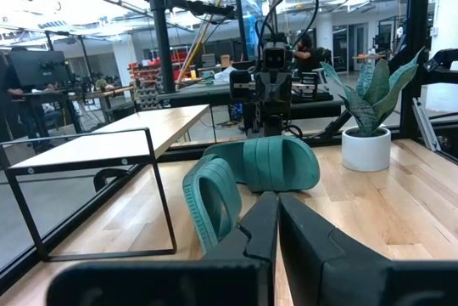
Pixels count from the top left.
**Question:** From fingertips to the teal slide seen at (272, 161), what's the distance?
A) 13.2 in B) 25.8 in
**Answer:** A) 13.2 in

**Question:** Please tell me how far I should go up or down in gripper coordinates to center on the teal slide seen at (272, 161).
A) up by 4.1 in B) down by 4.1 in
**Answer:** B) down by 4.1 in

